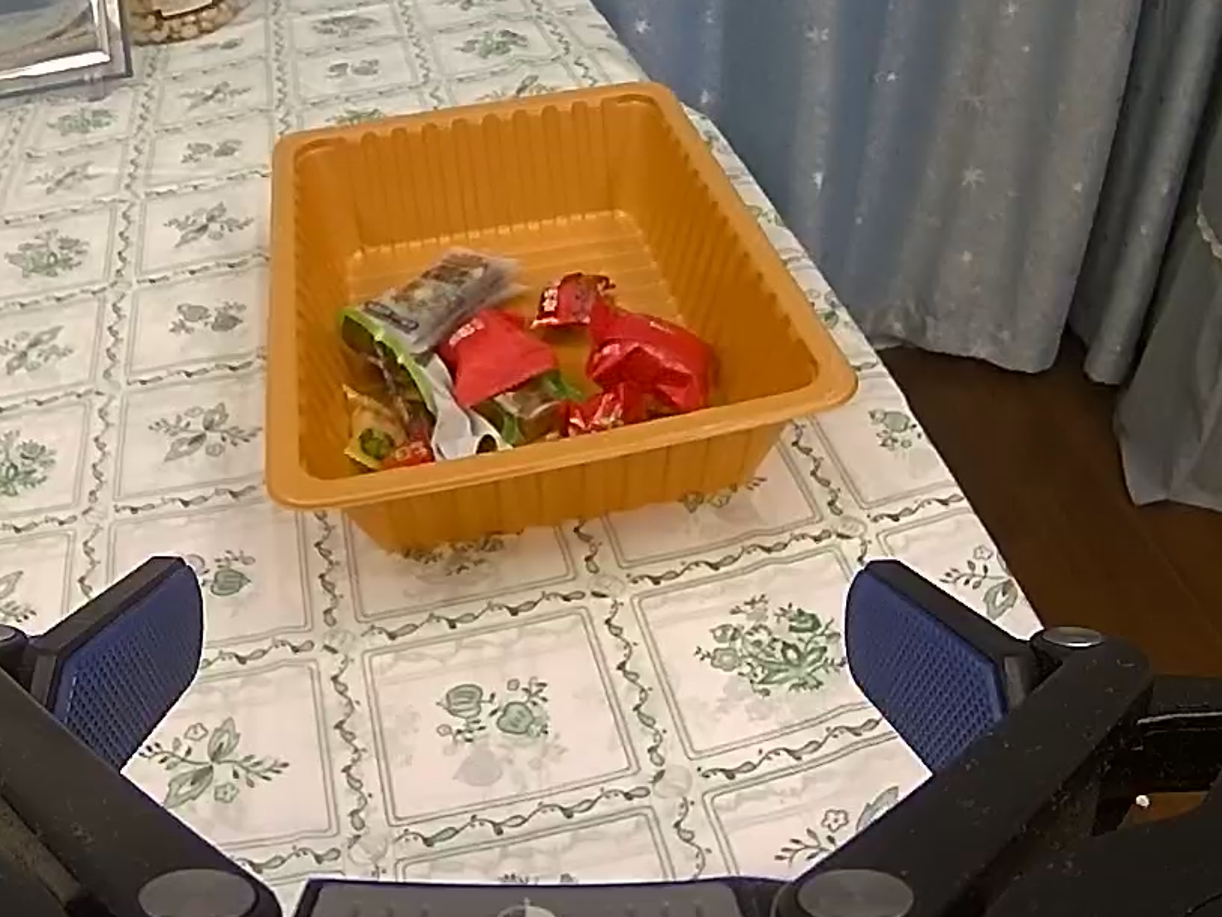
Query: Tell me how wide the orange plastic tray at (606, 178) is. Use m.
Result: ~0.213 m
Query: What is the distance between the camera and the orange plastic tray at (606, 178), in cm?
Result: ~60.8 cm
